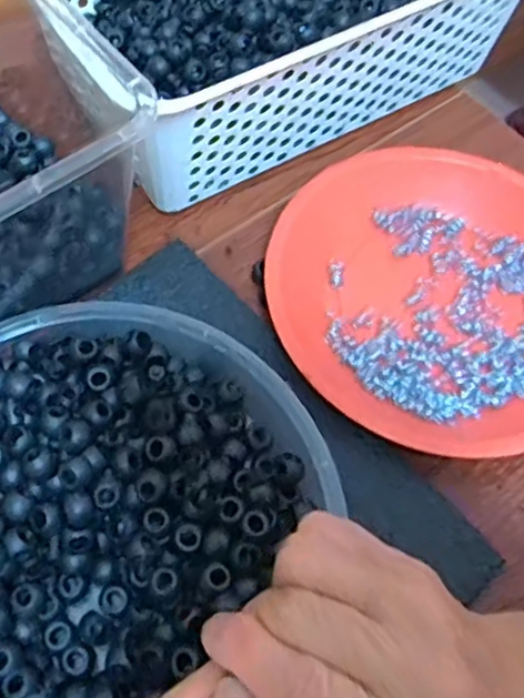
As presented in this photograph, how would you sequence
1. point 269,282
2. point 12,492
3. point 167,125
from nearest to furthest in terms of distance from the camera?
point 12,492, point 167,125, point 269,282

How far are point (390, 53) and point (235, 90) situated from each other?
11.6 cm

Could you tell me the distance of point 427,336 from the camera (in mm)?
426

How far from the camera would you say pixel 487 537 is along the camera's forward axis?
0.39 meters

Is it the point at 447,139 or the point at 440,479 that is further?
the point at 447,139

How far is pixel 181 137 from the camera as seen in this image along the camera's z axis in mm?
384

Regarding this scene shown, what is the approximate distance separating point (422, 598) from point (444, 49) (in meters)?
0.36

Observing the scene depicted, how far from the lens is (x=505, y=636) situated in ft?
0.88

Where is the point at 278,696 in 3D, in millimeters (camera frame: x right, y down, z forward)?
(4, 103, 229)

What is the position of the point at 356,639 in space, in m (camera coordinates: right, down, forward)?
(0.028, 0.087, 0.231)

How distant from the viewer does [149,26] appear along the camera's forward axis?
0.45 m

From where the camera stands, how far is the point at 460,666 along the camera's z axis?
0.750ft

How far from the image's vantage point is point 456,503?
38.8 centimetres

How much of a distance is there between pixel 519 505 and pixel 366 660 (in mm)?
198

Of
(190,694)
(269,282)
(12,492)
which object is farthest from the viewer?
(269,282)

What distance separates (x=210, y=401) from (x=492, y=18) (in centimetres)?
31.2

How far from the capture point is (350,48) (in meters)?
0.40

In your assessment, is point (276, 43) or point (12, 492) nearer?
point (12, 492)

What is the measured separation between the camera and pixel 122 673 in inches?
12.30

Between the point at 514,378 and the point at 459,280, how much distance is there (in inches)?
2.64

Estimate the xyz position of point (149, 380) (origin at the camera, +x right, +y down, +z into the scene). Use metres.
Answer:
(-0.060, 0.016, 0.380)

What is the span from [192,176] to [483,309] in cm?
18.9

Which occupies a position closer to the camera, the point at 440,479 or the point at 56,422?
the point at 56,422
